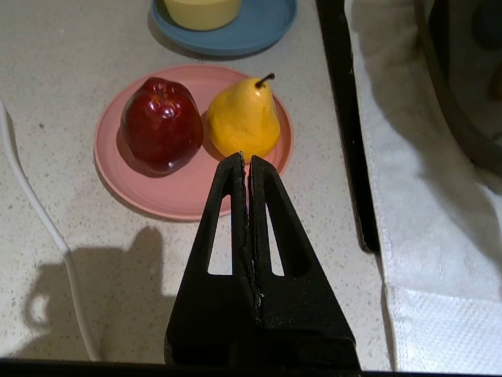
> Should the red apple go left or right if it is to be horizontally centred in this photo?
right
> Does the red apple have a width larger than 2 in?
yes
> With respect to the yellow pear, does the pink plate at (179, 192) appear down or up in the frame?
down
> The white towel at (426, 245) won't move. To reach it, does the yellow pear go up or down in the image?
down
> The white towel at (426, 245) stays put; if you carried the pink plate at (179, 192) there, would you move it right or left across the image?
right
